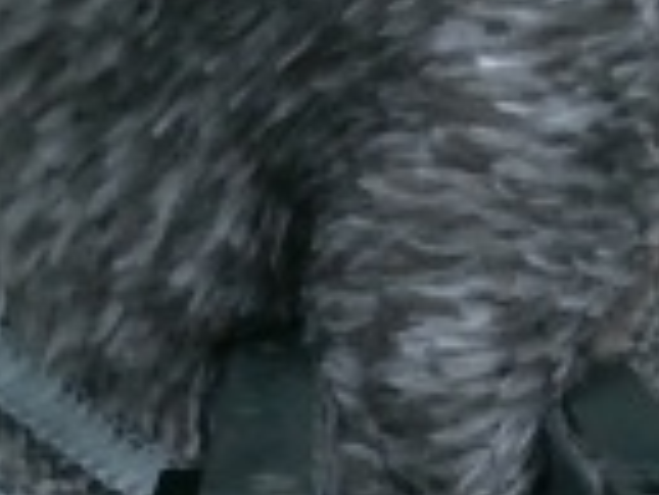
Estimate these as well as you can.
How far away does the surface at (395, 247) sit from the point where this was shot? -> 3.4 inches.
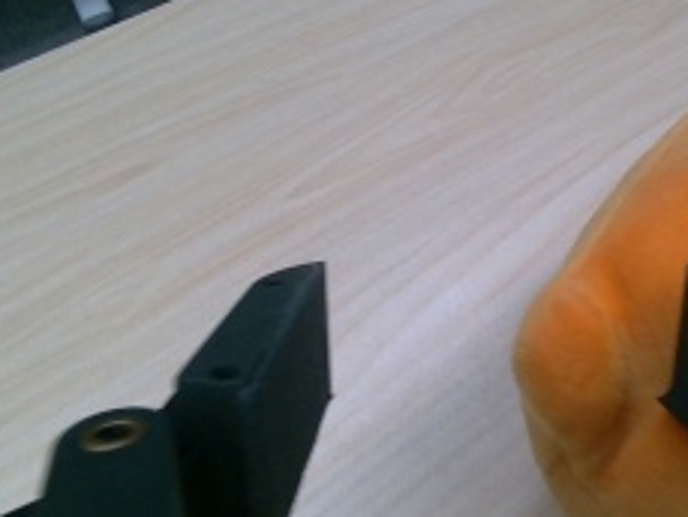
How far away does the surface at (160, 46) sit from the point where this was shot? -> 13.8 inches.
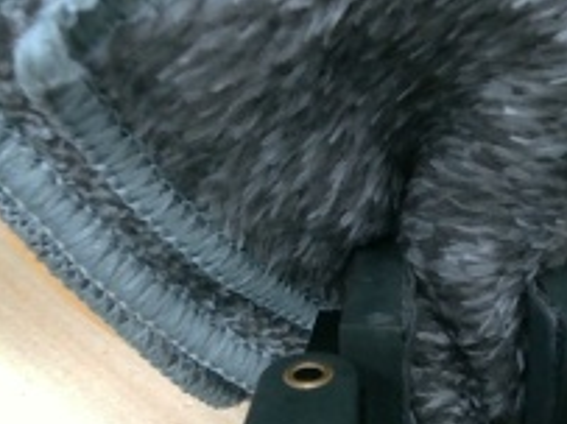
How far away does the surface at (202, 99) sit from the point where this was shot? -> 2.9 inches.
